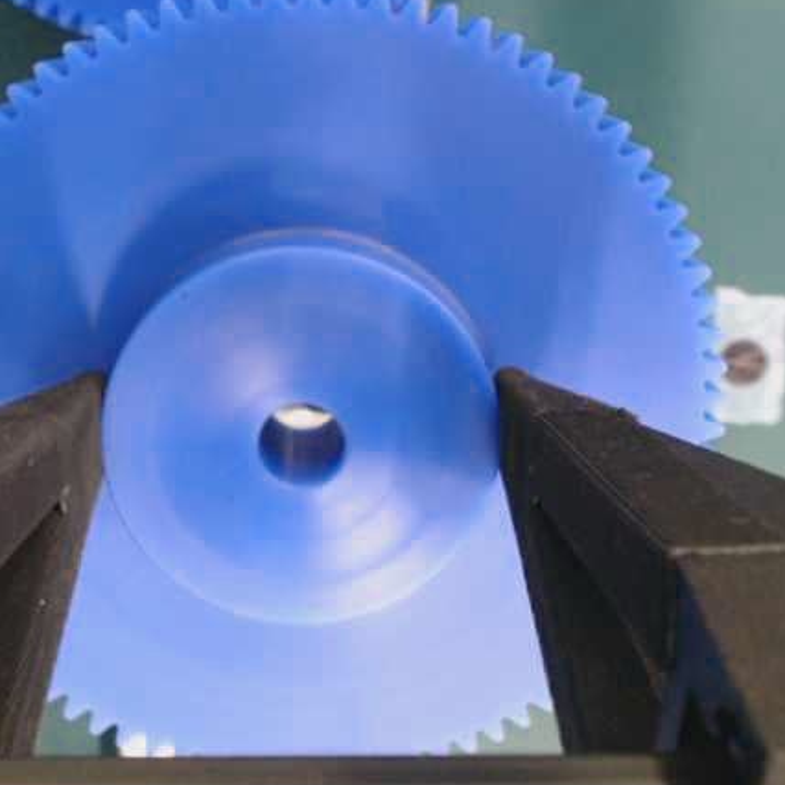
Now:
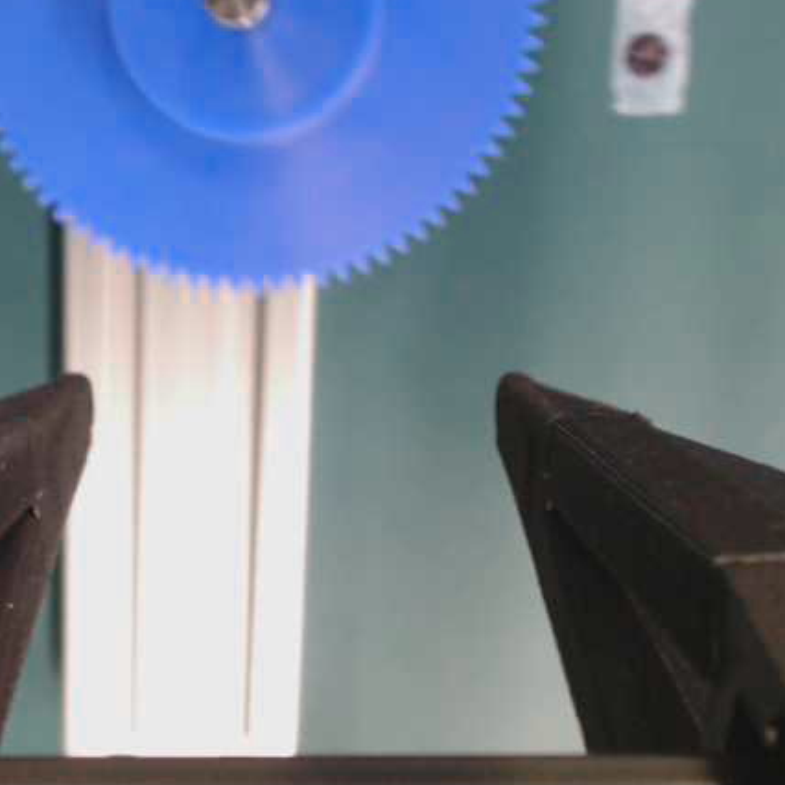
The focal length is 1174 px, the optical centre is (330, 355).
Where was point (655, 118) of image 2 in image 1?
[752, 427]
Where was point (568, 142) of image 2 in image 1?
hidden
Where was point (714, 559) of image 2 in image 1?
on the gripper
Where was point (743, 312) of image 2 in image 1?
out of view
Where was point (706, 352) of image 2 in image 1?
out of view
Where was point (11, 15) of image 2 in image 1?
hidden
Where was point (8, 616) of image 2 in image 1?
on the gripper
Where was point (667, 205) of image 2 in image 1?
hidden
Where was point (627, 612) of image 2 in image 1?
on the gripper
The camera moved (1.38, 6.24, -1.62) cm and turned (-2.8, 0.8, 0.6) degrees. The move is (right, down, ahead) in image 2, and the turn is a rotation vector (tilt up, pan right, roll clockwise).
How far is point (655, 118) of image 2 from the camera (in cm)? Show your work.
Same point in image 1: (752, 427)
Lens distortion: small
Without the rotation = (752, 427) rotated by (2.8, -0.8, -0.6) degrees = (733, 365)
Shift in y = 365 - 118 = 247 px
Pixels from centre = 365 - 355 = 10 px
Depth = (focal length × move down - pixels from centre × move ahead) / shift = (1174 × 6.24 - 10 × (-1.62)) / 247 = (7325.76 - (-16.2)) / 247 = 7341.96 / 247 = 29.7 cm
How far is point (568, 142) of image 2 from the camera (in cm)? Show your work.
Same point in image 1: hidden, so can't triangulate
Depth ≈ 29.6 cm
